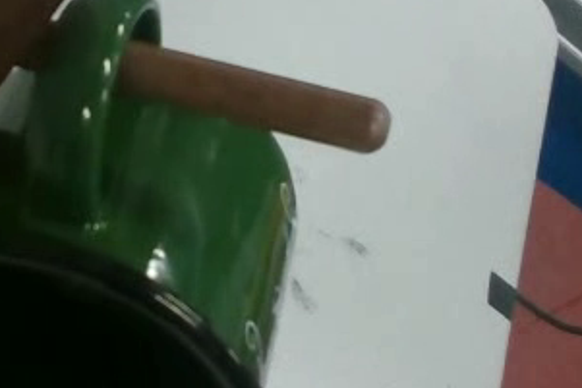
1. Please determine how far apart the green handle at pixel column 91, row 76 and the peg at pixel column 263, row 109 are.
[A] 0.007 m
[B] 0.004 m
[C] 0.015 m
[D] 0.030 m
D
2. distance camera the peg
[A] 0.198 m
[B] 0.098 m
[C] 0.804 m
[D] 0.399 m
A
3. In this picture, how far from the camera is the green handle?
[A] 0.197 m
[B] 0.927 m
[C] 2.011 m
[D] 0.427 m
A
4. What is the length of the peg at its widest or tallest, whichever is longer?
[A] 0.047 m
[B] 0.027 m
A
